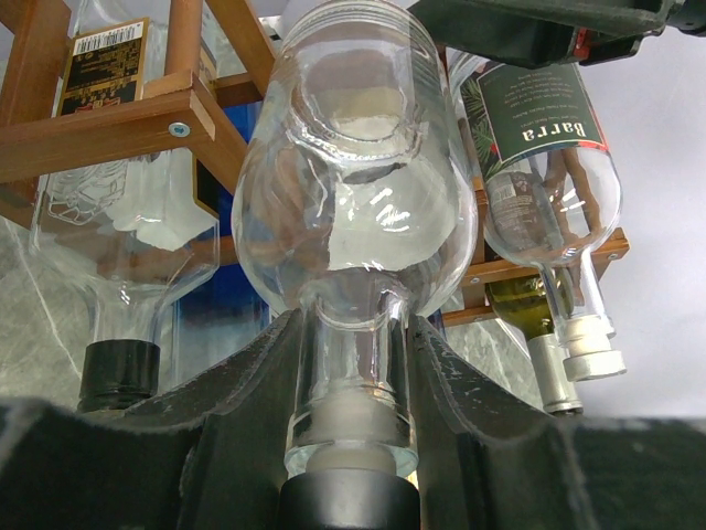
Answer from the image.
[INFO] the surface at [450, 257]/the surface at [569, 430] closer to camera: The surface at [569, 430].
[INFO] farther from lens, the surface at [35, 279] or the surface at [192, 239]: The surface at [35, 279].
[INFO] camera depth of the surface at [312, 343]: 0.14 meters.
[INFO] measured depth of the surface at [269, 146]: 0.16 meters.
[INFO] sensor-to-surface at [332, 113] distance: 0.16 meters.
[INFO] distance between the surface at [35, 279] and the surface at [569, 430]: 0.38 meters.
[INFO] measured distance the surface at [450, 257] to the surface at [192, 239]: 0.14 meters.
[INFO] spatial distance the surface at [332, 113] to the surface at [312, 343]: 0.08 meters.
